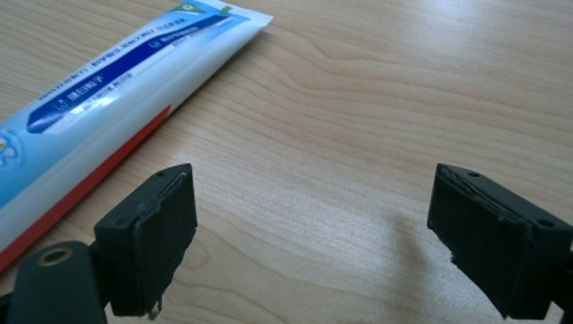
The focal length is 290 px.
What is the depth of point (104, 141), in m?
0.118
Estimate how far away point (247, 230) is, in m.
0.118
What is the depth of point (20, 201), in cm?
10.1
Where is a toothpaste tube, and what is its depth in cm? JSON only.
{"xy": [70, 135], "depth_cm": 11.0}
